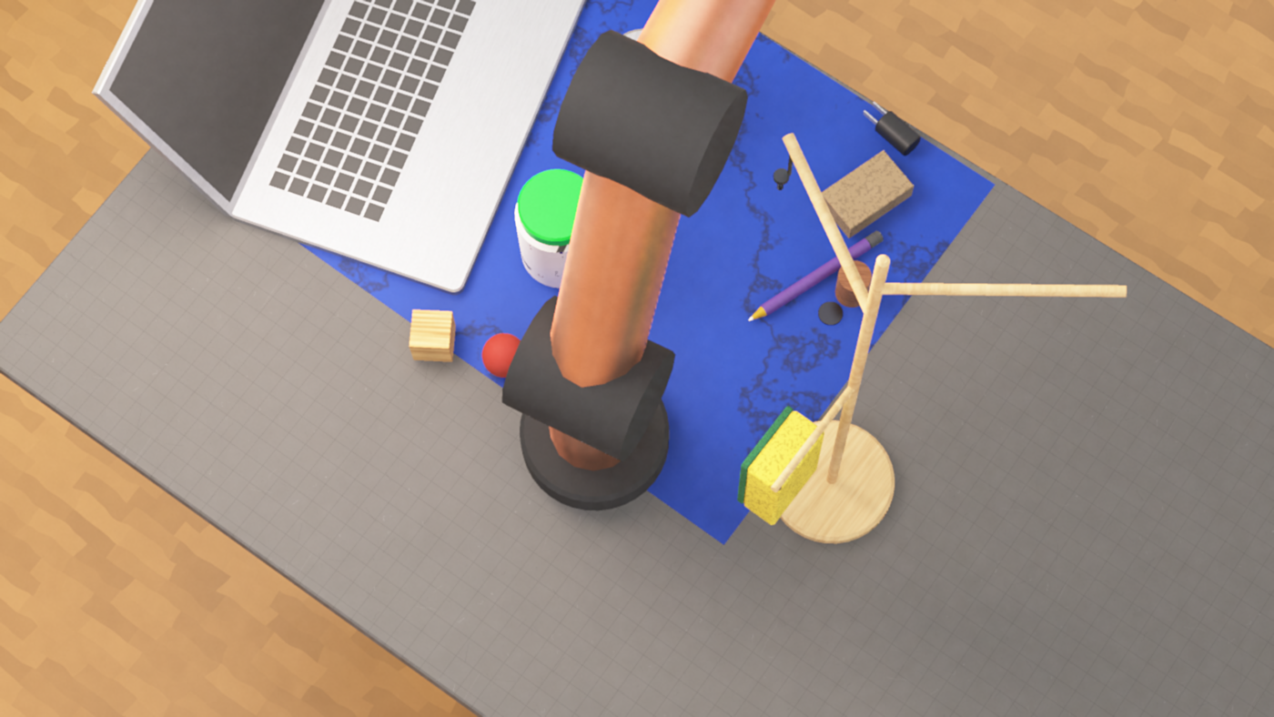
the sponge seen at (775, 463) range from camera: 6ft
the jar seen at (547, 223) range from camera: 6ft
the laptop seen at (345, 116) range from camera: 7ft
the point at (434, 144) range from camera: 7ft
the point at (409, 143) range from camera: 7ft
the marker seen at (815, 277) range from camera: 7ft
